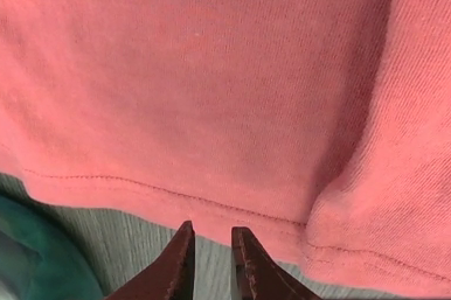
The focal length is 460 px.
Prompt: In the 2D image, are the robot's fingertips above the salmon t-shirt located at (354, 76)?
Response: Nope.

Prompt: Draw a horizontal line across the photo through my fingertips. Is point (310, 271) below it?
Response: Yep.

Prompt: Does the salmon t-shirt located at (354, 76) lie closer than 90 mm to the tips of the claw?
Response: Yep.

